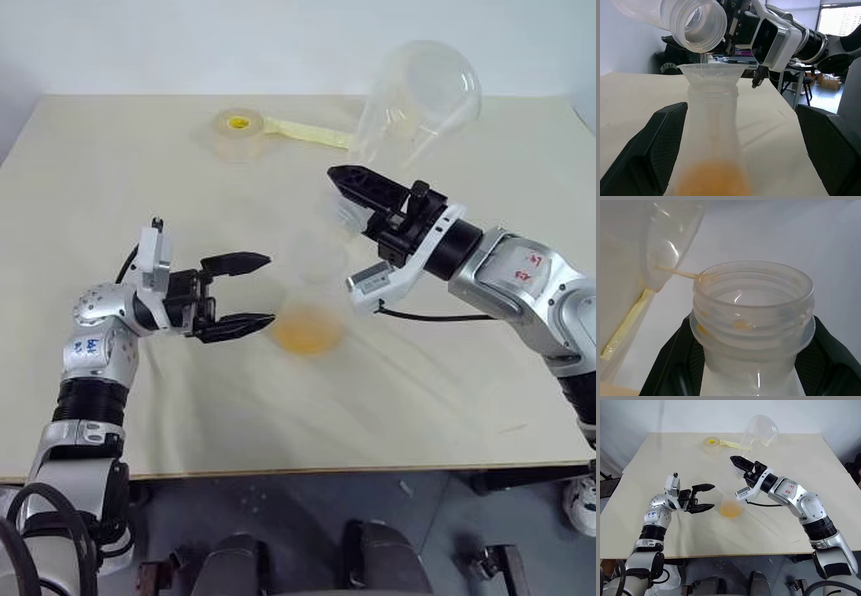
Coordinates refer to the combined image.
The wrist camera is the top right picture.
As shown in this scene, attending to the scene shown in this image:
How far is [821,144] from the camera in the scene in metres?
0.075

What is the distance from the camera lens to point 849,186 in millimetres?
61

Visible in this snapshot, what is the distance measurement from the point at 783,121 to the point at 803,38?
0.584 ft

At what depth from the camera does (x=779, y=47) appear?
0.501 ft

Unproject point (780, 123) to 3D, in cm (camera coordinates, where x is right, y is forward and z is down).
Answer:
(10.8, 34.4, 5.3)

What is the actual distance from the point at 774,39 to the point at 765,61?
23mm

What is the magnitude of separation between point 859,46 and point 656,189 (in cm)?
34.6

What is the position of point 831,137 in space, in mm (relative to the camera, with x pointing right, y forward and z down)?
(43, 68, 16)

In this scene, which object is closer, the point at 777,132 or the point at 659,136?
the point at 659,136

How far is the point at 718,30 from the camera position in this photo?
0.514 ft

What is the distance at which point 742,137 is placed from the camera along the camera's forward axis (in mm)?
285

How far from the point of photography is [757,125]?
32.9 centimetres

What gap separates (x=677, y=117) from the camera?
0.082 meters

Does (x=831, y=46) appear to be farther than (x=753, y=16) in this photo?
Yes

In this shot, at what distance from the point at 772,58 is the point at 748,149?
151mm

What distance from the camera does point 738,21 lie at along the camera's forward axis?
0.505ft

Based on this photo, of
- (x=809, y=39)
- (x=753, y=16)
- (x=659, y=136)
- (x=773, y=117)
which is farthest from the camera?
(x=773, y=117)

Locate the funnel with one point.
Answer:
(710,73)
